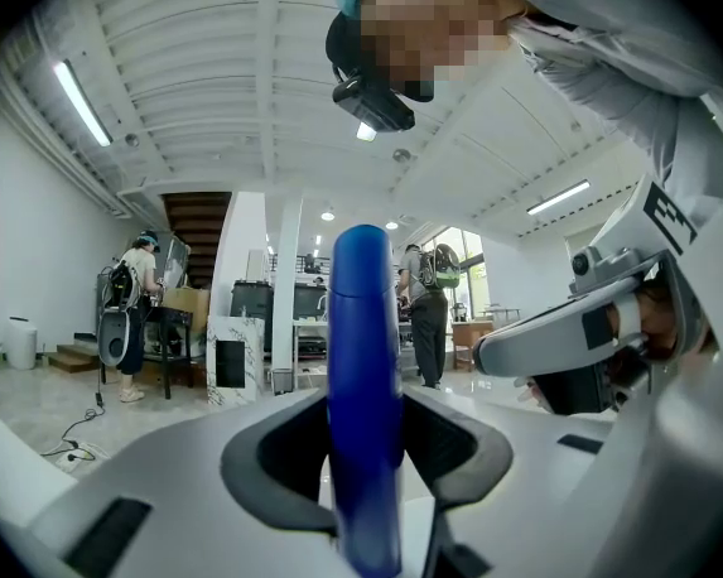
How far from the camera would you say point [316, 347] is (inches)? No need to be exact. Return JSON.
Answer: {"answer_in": 89}
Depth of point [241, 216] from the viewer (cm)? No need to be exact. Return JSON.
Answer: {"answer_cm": 252}
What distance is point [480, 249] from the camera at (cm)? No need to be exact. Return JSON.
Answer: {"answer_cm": 500}
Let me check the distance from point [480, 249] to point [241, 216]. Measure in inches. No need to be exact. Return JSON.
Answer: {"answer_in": 230}
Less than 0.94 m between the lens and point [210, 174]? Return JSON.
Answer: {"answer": false}
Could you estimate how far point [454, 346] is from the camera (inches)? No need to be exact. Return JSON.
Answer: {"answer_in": 108}
